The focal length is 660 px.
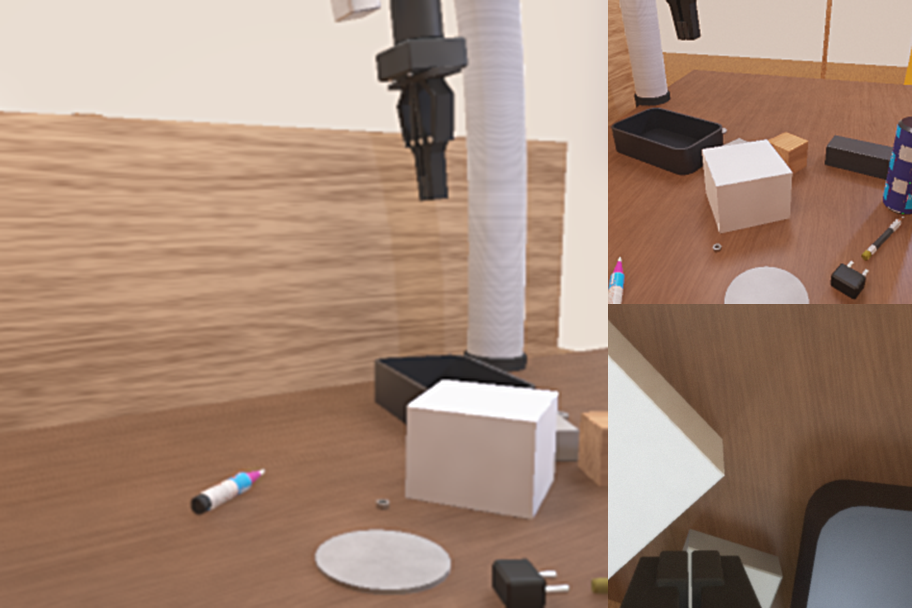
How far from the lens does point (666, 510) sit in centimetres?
32.3

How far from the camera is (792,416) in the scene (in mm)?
395

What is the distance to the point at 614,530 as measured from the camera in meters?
0.324

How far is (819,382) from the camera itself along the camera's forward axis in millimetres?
391

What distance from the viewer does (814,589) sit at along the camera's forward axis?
0.370 metres

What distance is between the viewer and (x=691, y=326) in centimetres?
37.8

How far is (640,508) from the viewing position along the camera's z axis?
322 mm
